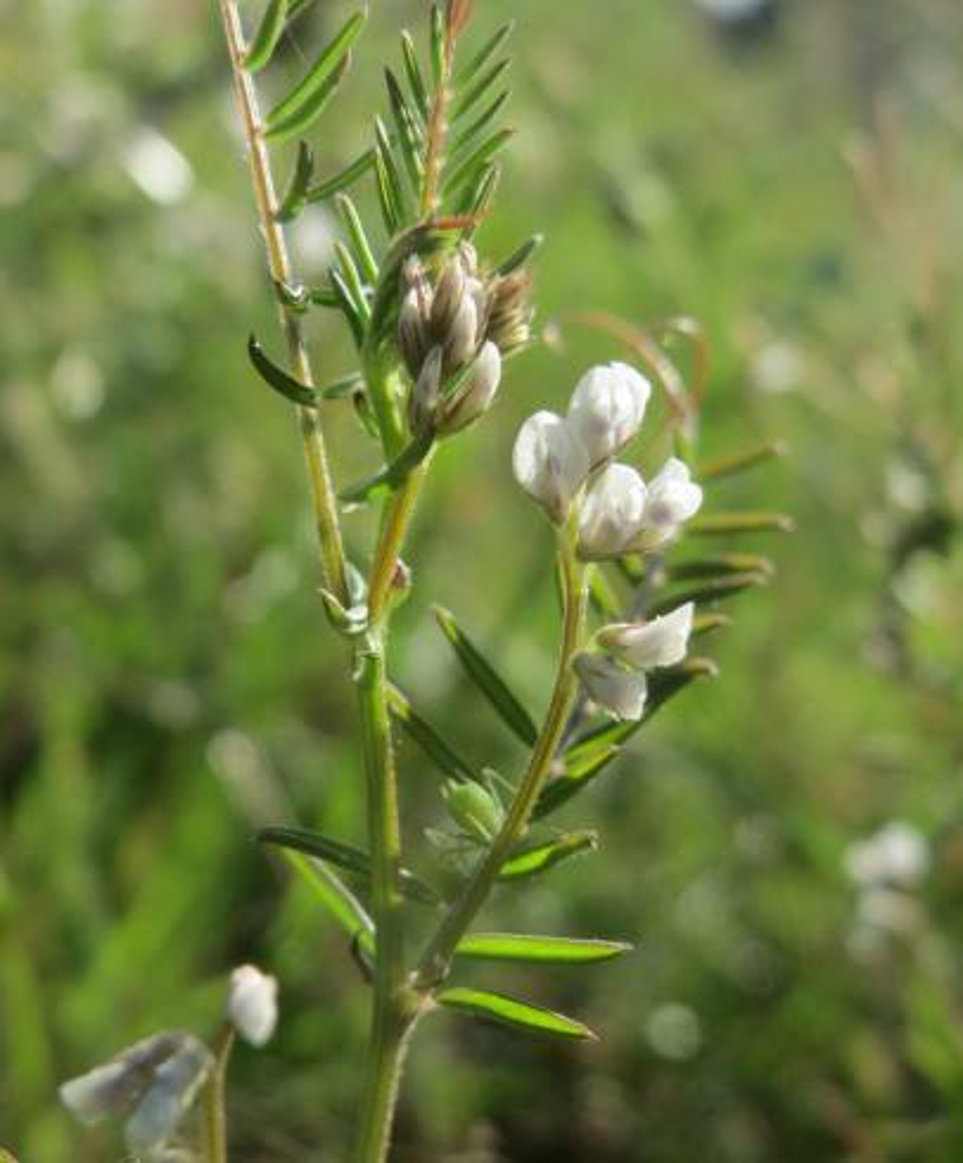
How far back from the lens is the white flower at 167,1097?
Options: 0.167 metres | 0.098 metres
0.098 metres
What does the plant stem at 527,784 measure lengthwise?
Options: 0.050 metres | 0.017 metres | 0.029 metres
0.017 metres
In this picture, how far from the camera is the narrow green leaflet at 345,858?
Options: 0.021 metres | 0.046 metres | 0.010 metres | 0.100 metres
0.100 metres
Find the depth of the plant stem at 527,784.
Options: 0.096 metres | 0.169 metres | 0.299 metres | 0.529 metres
0.096 metres
